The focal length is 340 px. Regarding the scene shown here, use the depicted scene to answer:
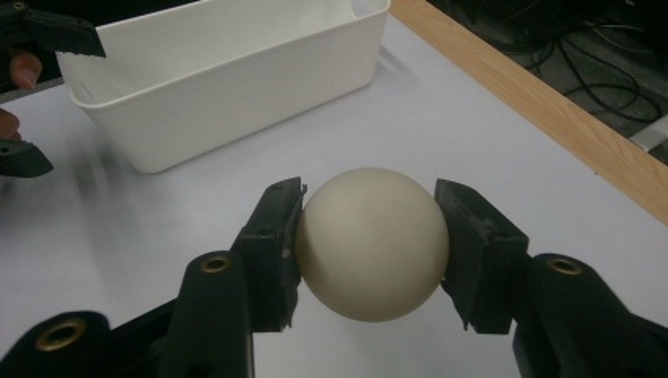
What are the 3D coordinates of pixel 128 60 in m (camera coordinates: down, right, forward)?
(-0.118, -0.188, 0.312)

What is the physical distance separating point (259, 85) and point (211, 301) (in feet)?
0.88

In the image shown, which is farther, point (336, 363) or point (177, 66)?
point (177, 66)

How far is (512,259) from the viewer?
70mm

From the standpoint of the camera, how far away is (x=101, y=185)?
1.029ft

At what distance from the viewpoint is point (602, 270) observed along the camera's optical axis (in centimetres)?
27.9

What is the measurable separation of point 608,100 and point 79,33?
1.68 meters

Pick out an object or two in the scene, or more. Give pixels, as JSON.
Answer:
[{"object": "ball", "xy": [371, 243]}]

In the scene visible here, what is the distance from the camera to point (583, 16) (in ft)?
5.21

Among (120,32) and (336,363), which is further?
(120,32)

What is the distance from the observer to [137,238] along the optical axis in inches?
11.24

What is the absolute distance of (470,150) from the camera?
13.63 inches

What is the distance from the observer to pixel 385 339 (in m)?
0.25

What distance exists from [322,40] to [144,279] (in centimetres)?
24.6

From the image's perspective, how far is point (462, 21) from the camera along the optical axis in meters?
1.39

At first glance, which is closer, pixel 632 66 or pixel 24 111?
pixel 24 111

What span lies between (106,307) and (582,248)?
385mm

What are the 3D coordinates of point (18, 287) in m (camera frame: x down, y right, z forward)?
(0.076, -0.242, 0.262)
